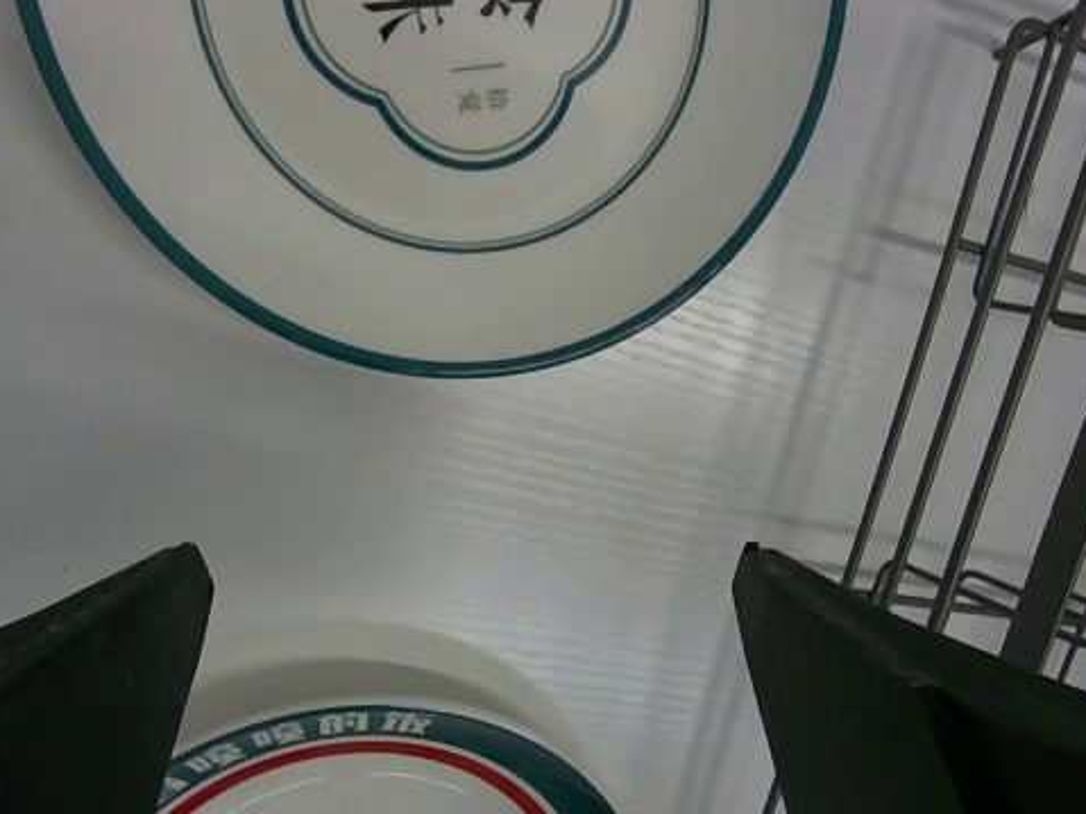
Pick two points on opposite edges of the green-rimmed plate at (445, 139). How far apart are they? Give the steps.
Actual span ≈ 18.3 cm
Edge pixels: (78, 141), (805, 141)
Span in the image = 805 − 78 = 727 px
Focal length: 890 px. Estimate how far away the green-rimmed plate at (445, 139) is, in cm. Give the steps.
Distance from the camera = focal length × actual span / span in the image = 890 × 18.3 / 727 = 22.4 cm
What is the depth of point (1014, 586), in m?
0.316
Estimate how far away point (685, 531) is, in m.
0.280
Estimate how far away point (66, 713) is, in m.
0.100
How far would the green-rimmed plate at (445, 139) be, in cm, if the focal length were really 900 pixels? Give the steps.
Distance from the camera = focal length × actual span / span in the image = 900 × 18.3 / 727 = 22.7 cm
